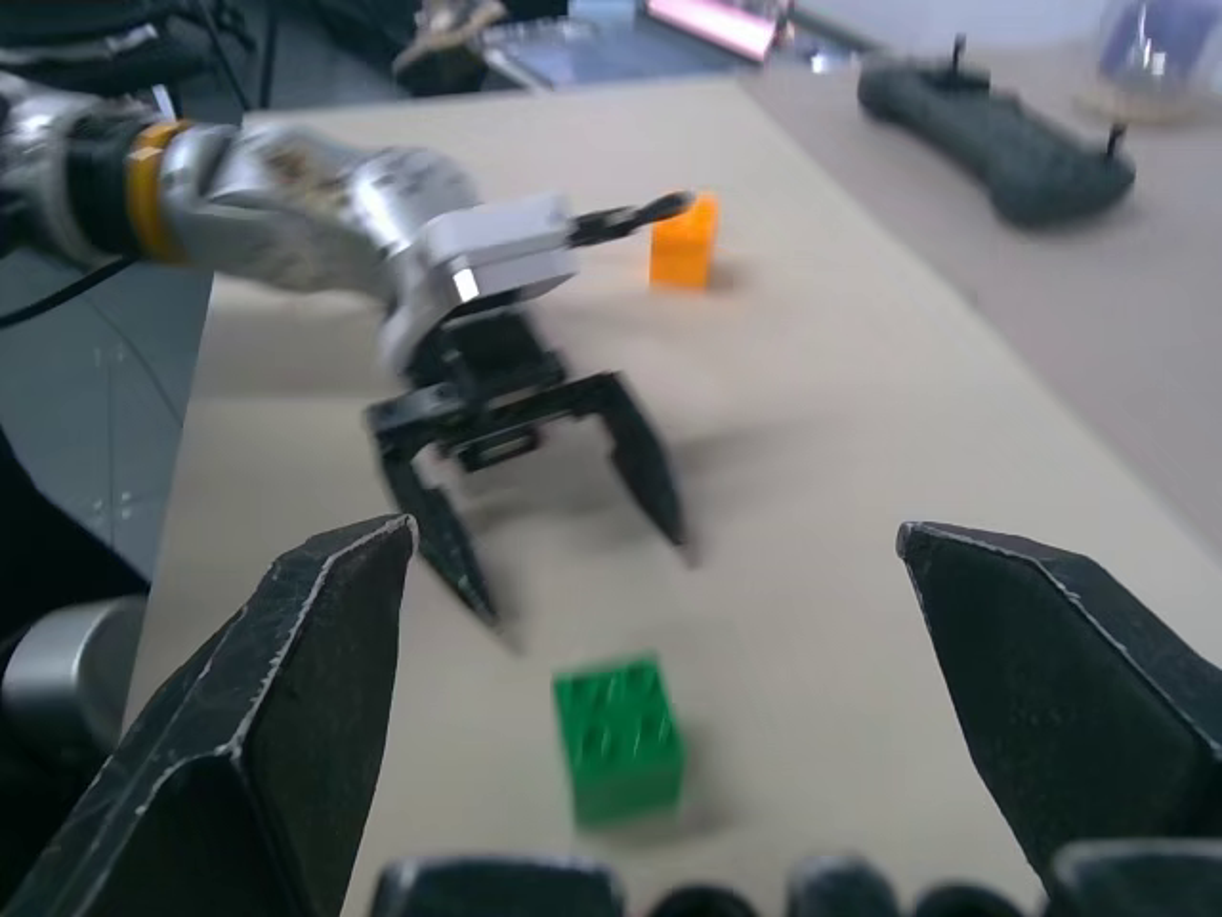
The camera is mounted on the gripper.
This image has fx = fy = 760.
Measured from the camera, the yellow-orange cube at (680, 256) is 38.8 cm away.
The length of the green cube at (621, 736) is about 4.1 cm.
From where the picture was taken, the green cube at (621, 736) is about 19.3 cm away.
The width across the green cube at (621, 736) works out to 2.9 cm.
